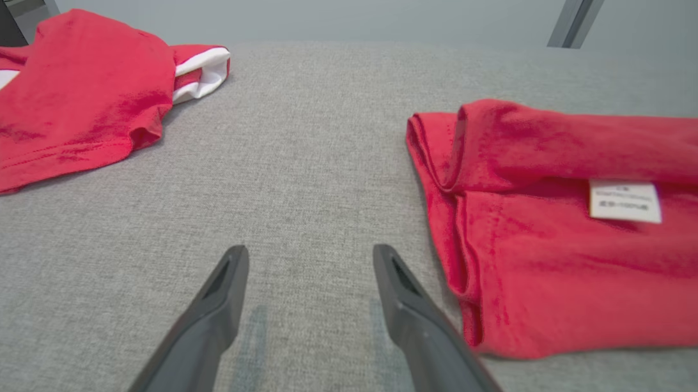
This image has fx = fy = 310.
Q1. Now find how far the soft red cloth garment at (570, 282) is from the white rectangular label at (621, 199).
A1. 5.1 centimetres

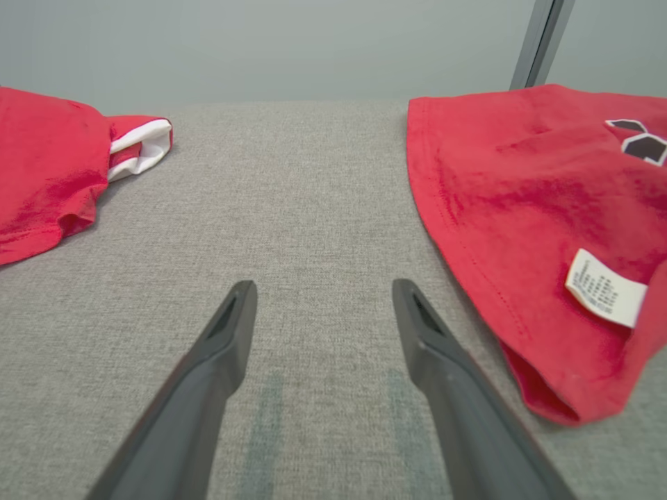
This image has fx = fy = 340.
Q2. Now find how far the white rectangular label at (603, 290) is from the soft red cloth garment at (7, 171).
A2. 32.6 centimetres

